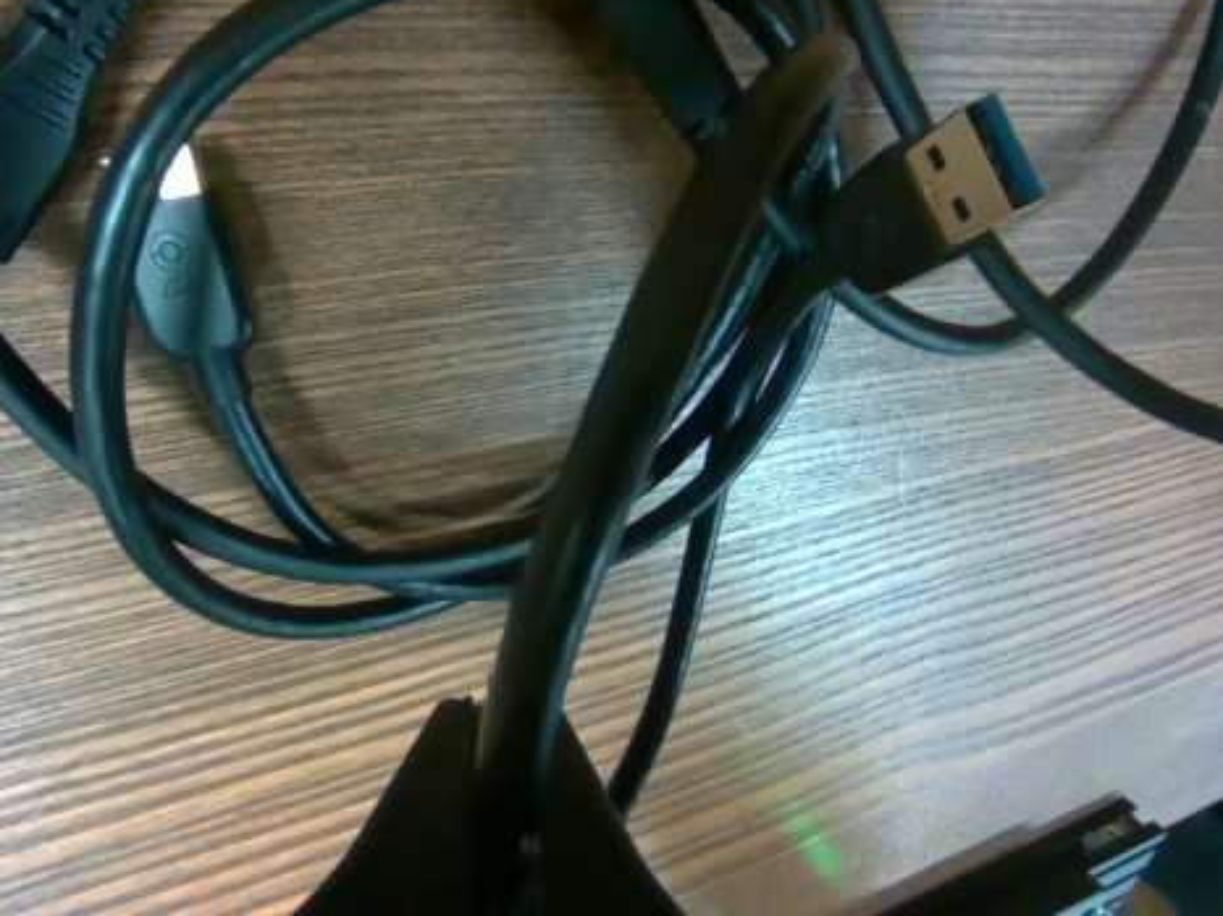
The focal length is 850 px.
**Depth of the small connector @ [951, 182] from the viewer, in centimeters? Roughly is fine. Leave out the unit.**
9

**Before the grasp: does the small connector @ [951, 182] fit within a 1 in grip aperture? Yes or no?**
Yes.

